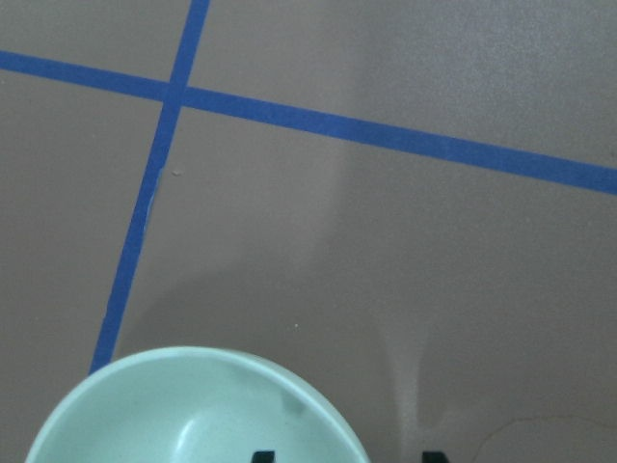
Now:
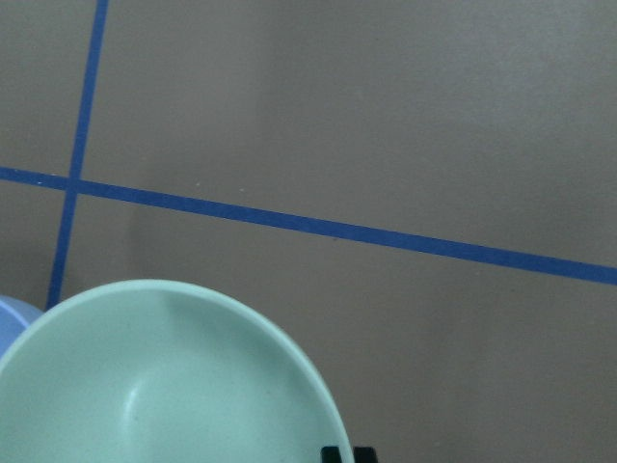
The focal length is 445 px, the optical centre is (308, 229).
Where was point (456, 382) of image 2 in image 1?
out of view
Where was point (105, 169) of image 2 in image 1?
out of view
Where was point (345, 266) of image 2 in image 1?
out of view
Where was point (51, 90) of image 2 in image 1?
out of view
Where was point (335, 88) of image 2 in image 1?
out of view
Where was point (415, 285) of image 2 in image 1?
out of view
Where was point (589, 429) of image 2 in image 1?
[79, 251]
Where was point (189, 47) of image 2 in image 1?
out of view
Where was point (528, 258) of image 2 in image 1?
[49, 61]
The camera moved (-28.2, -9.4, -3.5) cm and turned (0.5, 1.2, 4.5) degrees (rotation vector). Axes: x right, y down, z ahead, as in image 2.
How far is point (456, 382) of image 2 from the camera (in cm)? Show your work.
Same point in image 1: out of view, so can't triangulate
Depth by eye ≈ 27.2 cm
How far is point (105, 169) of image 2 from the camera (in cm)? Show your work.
Same point in image 1: out of view, so can't triangulate
Depth by eye ≈ 32.8 cm
